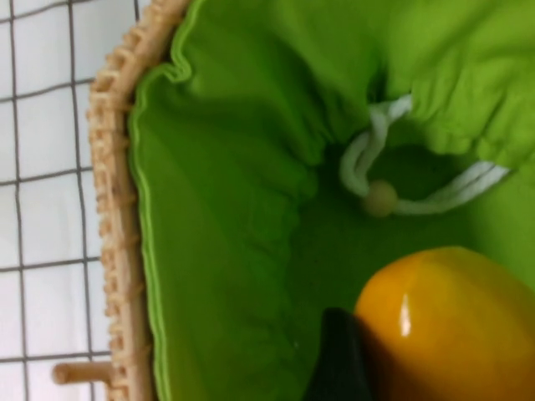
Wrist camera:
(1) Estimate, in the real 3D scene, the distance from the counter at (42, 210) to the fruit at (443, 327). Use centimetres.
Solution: It comes to 24.0 centimetres.
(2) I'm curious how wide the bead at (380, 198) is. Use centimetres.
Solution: roughly 1.3 centimetres
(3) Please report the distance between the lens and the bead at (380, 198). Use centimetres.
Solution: Roughly 19.9 centimetres.
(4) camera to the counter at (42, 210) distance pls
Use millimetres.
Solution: The camera is 281 millimetres from the counter at (42, 210).
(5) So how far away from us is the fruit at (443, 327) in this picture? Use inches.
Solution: The fruit at (443, 327) sits about 4.0 inches away.
